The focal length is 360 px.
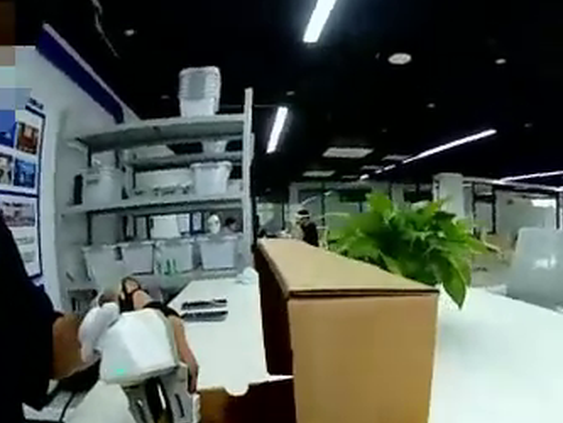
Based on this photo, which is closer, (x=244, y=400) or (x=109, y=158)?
(x=244, y=400)

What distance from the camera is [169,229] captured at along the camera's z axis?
5.50 metres

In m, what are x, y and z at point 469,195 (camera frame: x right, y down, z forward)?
(2.827, -0.326, 4.922)

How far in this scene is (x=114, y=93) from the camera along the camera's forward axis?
10.433ft

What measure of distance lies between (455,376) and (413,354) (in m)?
0.56

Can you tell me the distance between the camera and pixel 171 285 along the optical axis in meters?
2.31

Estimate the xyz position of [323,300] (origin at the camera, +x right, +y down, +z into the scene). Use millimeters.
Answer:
(10, 21, 83)

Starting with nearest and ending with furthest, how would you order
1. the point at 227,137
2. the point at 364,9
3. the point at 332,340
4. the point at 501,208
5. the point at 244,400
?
1. the point at 332,340
2. the point at 244,400
3. the point at 364,9
4. the point at 227,137
5. the point at 501,208

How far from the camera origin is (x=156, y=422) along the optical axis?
31.3 cm

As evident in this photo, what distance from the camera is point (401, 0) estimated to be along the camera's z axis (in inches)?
89.73

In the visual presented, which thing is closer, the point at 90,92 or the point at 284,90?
the point at 90,92

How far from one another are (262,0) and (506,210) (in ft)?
15.02

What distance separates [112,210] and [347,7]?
7.855 feet

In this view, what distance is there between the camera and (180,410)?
0.32 metres

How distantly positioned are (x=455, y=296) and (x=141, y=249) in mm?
2343

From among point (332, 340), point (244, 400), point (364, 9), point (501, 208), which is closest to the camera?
point (332, 340)

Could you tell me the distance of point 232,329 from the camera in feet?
3.01

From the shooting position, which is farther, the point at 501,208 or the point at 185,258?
the point at 501,208

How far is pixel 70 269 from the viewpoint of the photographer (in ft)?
7.91

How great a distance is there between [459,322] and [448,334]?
0.11 metres

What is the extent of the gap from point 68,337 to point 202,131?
8.004ft

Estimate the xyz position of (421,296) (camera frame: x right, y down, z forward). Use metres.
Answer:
(0.036, 0.022, 0.085)

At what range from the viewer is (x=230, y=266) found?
99.50 inches
